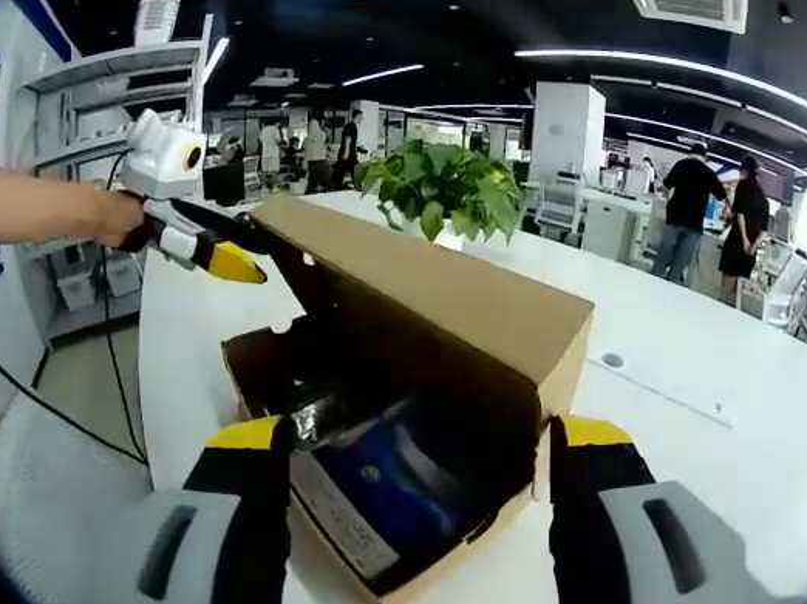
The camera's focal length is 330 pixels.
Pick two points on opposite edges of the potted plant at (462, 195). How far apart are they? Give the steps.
Real span ≈ 36.2 cm
Opposite edges: (358, 177), (521, 206)
Apparent span = √((521 − 358)² + (206 − 177)²) = 166 px
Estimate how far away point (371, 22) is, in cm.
310.8
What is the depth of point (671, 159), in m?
4.42
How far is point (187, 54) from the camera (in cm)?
140.1
